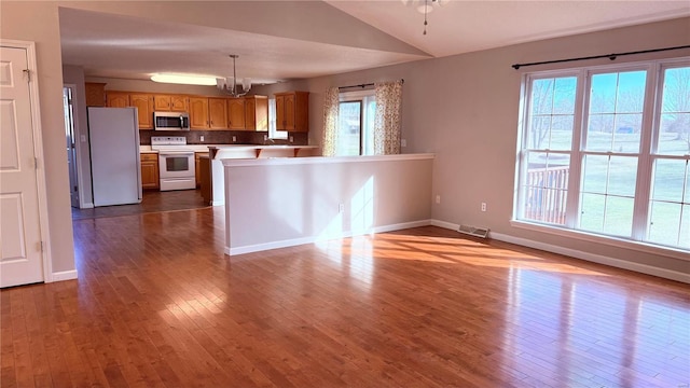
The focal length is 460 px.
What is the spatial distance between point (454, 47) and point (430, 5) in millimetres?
1841

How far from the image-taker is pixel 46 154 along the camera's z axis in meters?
3.91

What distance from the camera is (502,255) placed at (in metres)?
5.07

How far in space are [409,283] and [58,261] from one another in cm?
314

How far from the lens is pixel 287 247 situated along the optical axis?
5359 mm

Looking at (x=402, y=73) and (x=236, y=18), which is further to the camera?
(x=402, y=73)

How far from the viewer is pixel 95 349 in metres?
2.84

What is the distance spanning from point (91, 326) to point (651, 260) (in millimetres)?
4898

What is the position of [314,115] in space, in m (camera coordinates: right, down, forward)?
(-0.61, -1.55, 9.07)

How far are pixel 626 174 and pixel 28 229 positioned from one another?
221 inches

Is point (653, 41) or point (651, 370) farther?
point (653, 41)

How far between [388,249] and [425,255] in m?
0.46

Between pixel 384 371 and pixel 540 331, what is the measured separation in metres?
1.25

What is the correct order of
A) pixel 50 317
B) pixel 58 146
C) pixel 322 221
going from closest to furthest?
1. pixel 50 317
2. pixel 58 146
3. pixel 322 221

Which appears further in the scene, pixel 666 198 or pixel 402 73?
pixel 402 73

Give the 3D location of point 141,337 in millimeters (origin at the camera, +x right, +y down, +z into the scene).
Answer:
(-1337, 947, 3004)

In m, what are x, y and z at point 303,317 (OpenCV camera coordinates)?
(-0.31, 0.91, 3.38)

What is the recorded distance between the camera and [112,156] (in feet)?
26.2

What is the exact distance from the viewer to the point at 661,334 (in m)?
3.12

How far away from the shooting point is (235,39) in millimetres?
5043

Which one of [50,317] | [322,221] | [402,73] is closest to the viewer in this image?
[50,317]

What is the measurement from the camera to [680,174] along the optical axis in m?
4.23

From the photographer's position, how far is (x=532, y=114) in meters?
5.42
